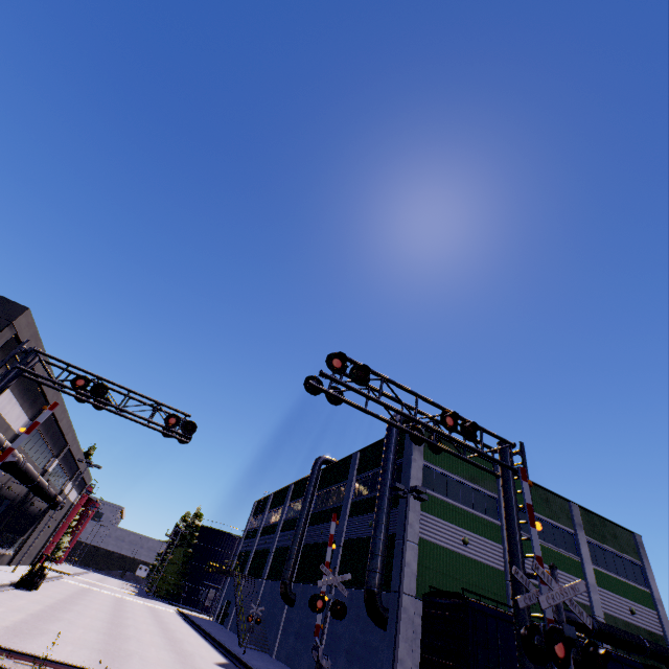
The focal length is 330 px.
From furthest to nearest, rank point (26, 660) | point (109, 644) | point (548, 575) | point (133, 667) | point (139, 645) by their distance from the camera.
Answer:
point (139, 645), point (109, 644), point (133, 667), point (26, 660), point (548, 575)

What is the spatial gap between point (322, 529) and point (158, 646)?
13.8 m

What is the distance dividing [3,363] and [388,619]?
72.2 ft

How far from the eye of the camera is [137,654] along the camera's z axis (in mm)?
15727

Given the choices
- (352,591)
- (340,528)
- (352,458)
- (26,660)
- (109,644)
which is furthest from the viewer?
(352,458)

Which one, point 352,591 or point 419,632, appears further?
point 352,591

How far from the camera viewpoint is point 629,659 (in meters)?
16.3

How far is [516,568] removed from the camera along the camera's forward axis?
9195mm

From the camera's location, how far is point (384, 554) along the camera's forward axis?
19.4 meters

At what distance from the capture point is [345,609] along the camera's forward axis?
16.7 m

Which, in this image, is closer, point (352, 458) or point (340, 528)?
point (340, 528)

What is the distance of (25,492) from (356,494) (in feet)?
93.6

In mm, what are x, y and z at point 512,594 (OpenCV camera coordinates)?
(5033, 7335, 9445)

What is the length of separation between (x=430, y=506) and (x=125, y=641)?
18452 mm

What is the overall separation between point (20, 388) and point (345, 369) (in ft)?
71.5

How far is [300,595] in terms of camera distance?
2744 cm

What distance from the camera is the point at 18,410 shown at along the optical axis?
68.9 feet

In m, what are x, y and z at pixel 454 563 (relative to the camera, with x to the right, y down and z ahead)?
(7.26, 13.92, 20.30)

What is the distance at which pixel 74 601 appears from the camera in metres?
26.2

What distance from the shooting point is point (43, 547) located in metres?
43.1

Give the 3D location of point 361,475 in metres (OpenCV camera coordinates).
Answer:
(2.23, 11.76, 27.98)

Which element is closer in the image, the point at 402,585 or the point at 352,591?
the point at 402,585

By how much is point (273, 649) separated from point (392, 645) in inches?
630
